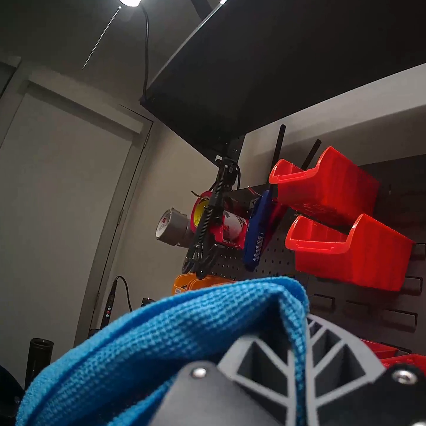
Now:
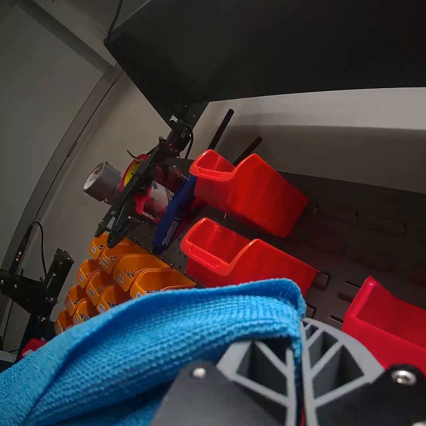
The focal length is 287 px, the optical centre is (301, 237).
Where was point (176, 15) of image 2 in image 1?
[209, 55]
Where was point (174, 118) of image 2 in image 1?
[219, 157]
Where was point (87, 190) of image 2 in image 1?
[160, 238]
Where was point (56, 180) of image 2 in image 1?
[112, 249]
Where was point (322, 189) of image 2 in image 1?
[389, 171]
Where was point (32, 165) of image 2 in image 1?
[86, 239]
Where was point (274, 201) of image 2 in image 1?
[352, 189]
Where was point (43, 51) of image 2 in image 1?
[68, 132]
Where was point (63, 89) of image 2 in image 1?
[97, 164]
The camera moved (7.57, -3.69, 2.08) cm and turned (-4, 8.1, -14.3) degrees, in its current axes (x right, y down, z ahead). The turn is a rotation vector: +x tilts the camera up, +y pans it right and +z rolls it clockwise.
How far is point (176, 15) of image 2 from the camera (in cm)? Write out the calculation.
Same point in image 1: (209, 55)
Lens distortion: too large to triangulate
Depth by eye ≈ 47.5 cm
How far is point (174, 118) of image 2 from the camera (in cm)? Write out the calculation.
Same point in image 1: (219, 157)
Lens distortion: too large to triangulate
Depth by eye ≈ 85.4 cm
